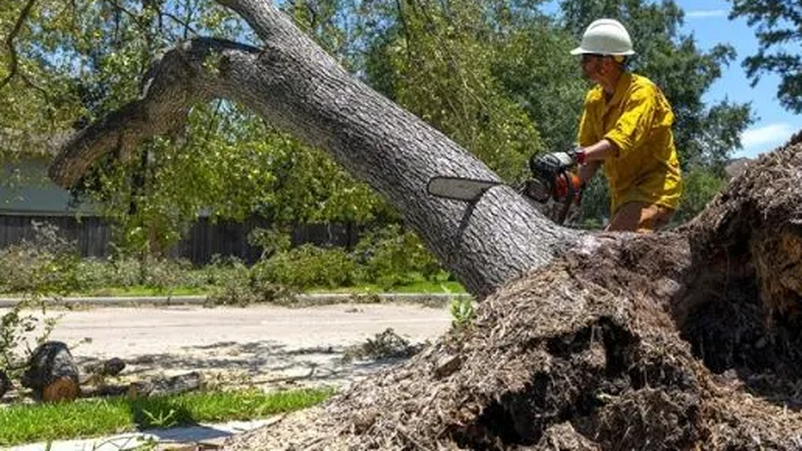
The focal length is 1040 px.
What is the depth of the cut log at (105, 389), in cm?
771.1
